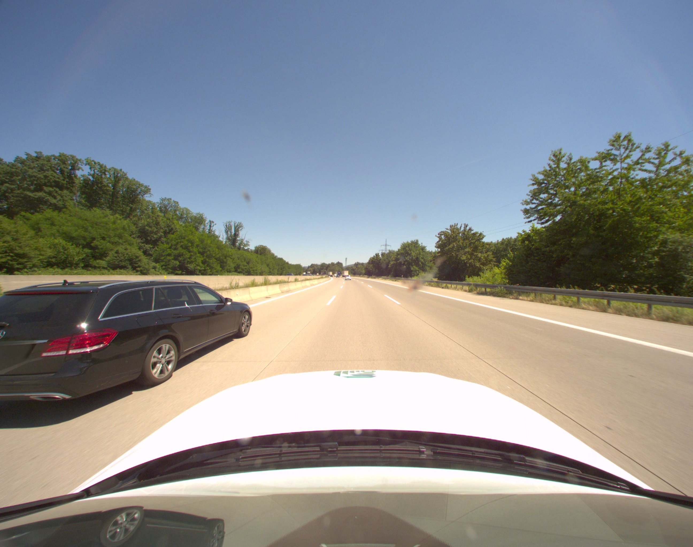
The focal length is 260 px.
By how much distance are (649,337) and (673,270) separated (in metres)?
9.84

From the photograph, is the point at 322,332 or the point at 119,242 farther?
the point at 119,242

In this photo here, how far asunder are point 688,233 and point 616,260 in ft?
8.95

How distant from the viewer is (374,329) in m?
7.17

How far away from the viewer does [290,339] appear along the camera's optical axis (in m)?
6.21

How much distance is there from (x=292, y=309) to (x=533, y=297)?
494 inches

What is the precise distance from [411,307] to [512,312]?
12.9 feet

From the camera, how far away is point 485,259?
34.9m

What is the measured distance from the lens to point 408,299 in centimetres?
1561

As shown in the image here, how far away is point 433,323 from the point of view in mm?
7861

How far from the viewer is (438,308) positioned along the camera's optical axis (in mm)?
11331

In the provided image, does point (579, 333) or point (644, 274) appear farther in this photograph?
point (644, 274)

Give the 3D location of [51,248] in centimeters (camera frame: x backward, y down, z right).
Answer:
(-3054, -271, -3528)

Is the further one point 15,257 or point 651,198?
point 15,257

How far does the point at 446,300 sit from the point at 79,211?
5423cm

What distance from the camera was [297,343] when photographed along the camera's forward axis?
19.3ft

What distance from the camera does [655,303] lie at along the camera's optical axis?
333 inches

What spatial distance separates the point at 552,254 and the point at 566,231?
5.47 ft

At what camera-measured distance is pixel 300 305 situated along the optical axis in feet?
43.8

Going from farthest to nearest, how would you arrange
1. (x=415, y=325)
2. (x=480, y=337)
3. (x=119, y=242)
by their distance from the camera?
(x=119, y=242)
(x=415, y=325)
(x=480, y=337)

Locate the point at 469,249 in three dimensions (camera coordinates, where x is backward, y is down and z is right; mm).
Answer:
(-33079, -2874, 15028)

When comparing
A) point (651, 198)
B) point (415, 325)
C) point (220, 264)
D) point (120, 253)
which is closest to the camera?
point (415, 325)

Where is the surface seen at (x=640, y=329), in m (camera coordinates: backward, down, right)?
(-6.65, 1.46, 7.43)
